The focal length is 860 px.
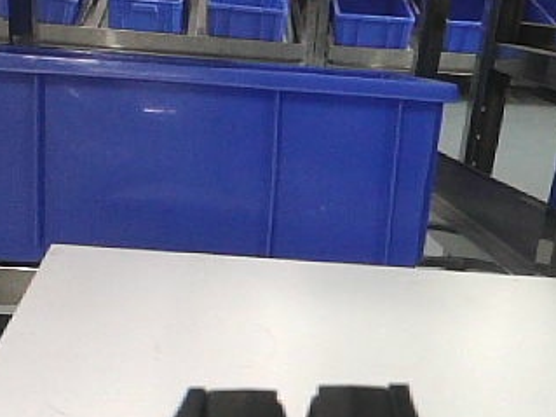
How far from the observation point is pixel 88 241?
2.328ft

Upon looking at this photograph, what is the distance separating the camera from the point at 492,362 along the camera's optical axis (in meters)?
0.525

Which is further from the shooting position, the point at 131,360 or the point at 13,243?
the point at 13,243

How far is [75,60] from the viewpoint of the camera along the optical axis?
27.24 inches

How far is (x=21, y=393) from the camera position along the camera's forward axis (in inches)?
18.20

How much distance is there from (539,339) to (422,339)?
7.9 centimetres

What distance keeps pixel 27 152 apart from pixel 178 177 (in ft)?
0.394

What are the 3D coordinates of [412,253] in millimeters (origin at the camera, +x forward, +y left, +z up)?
(718, -112, -38)

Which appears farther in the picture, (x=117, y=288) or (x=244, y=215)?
(x=244, y=215)

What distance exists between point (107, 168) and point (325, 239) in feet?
0.610

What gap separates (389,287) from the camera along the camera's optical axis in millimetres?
610

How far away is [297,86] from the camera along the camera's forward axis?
67.7 centimetres

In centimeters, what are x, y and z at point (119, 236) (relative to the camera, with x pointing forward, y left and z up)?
(71.0, 13.0, -2.3)

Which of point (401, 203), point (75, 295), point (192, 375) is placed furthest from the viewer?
point (401, 203)

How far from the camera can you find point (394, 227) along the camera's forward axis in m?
0.710

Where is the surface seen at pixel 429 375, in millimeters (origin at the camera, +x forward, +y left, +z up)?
(505, -89, -99)

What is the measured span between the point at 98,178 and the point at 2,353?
0.745 ft

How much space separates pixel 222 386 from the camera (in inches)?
18.51

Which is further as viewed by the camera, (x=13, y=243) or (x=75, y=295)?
(x=13, y=243)

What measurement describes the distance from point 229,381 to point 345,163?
0.861 feet

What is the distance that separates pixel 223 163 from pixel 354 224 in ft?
0.389

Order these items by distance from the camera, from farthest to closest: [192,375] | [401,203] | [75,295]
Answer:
1. [401,203]
2. [75,295]
3. [192,375]

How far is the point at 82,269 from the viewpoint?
1.951ft
